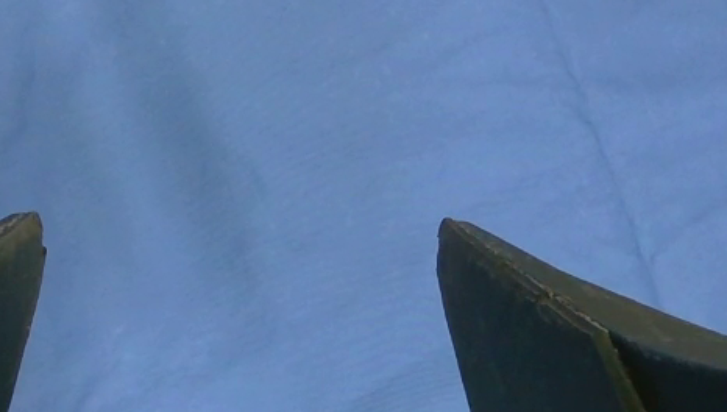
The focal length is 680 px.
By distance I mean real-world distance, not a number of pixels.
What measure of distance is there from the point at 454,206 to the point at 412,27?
85 millimetres

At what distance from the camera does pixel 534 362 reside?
109mm

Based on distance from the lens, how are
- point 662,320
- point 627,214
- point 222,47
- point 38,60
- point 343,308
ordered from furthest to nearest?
point 627,214 > point 343,308 > point 222,47 > point 38,60 > point 662,320

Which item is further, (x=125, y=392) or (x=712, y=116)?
(x=712, y=116)

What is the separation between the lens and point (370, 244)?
31.0cm

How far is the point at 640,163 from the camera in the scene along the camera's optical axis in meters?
0.355

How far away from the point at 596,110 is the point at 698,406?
0.293 meters

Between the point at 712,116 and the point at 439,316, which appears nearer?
the point at 439,316

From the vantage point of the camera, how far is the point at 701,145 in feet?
1.202

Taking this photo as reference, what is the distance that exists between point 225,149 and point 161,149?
2.8 centimetres

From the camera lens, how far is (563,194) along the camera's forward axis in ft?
1.120

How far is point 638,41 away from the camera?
1.162ft

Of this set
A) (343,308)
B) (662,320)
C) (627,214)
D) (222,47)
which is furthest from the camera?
(627,214)

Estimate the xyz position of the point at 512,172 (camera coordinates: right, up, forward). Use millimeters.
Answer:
(68, 17, 333)

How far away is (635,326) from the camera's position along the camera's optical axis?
0.307ft

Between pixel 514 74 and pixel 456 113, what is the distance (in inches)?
1.40

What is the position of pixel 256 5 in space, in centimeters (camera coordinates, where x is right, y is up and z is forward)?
(-4.8, 8.9, 29.1)

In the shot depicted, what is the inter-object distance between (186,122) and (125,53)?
3.9cm

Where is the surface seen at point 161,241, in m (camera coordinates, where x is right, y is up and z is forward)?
(-0.086, -0.015, 0.279)

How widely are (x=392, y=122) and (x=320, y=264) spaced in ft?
0.237

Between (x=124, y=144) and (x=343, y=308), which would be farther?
(x=343, y=308)

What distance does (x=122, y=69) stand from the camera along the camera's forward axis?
0.272 metres

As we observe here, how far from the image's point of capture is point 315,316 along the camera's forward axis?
0.302 meters
